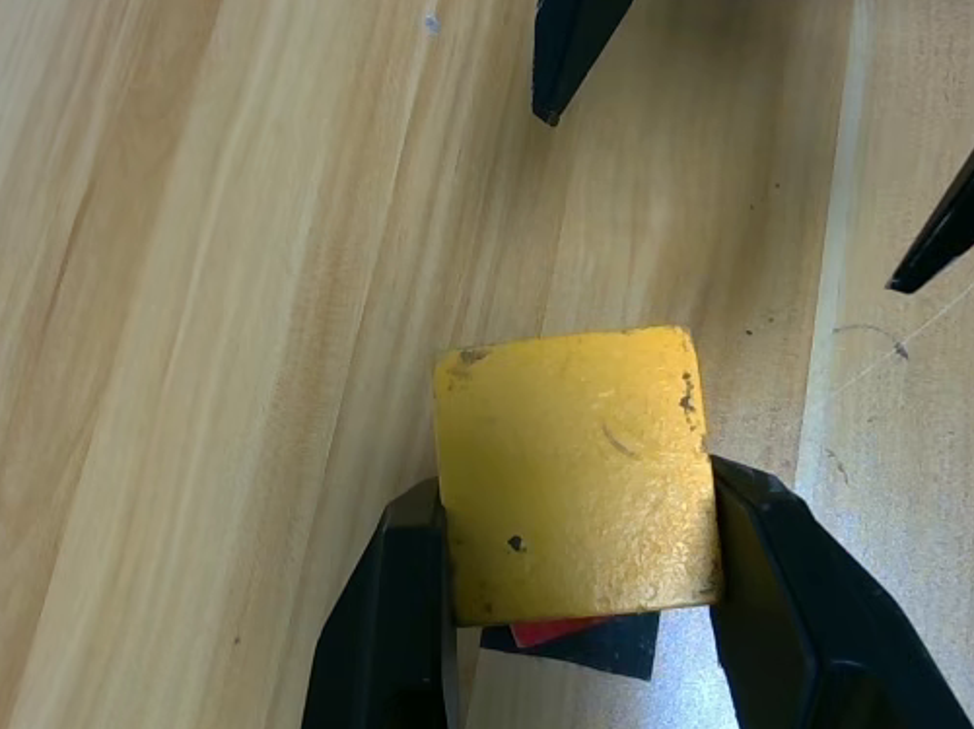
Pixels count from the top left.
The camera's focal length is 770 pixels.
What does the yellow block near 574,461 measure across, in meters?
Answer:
0.038 meters
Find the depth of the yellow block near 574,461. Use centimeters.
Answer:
11.2 centimeters
